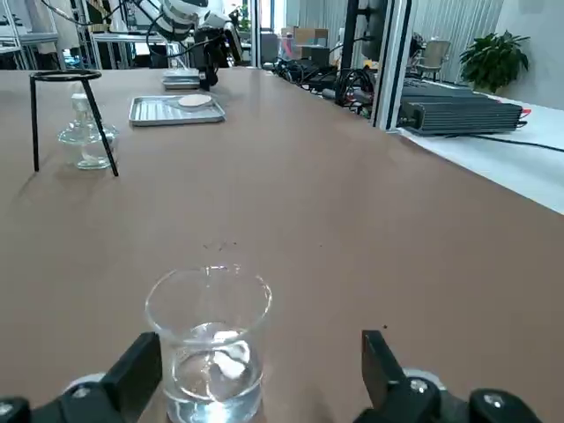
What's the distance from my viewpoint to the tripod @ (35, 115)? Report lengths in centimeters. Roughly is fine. 44 centimeters
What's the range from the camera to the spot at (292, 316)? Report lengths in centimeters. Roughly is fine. 25 centimeters
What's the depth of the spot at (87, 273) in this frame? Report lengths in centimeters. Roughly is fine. 28 centimeters
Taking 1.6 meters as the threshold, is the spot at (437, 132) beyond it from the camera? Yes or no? no
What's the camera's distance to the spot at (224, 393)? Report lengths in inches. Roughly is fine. 7 inches
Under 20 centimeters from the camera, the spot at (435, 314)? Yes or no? no
